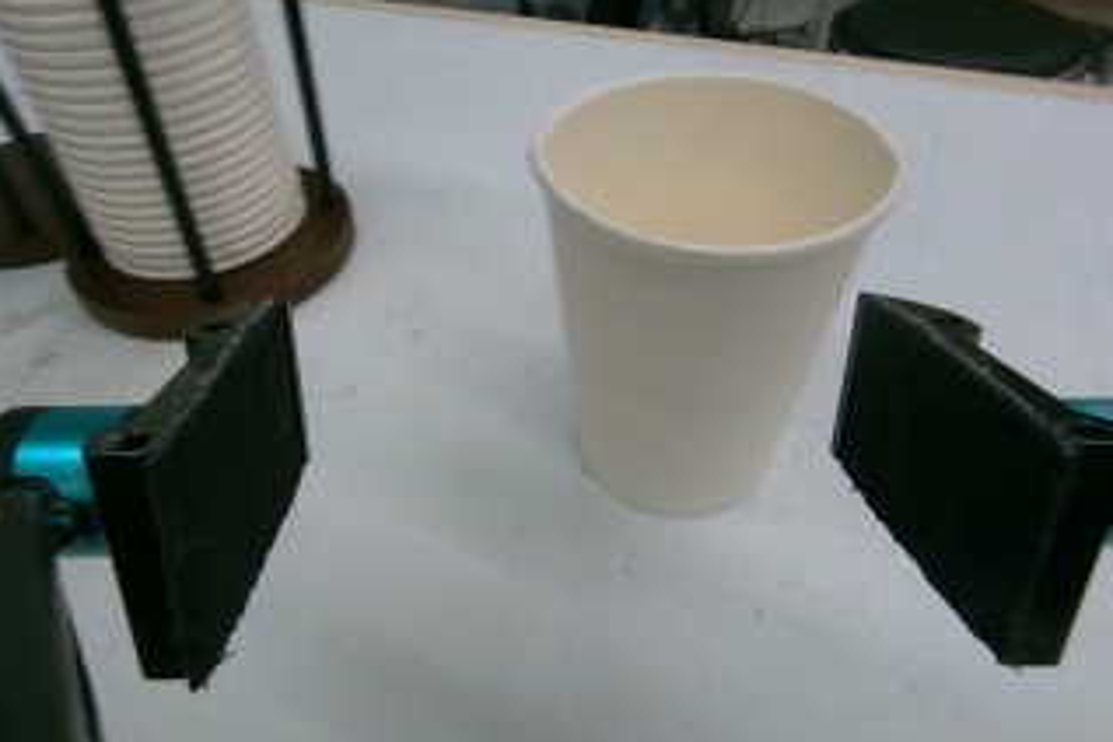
- Give me a length estimate for the cup. Report lengths in cm.
- 10.3 cm
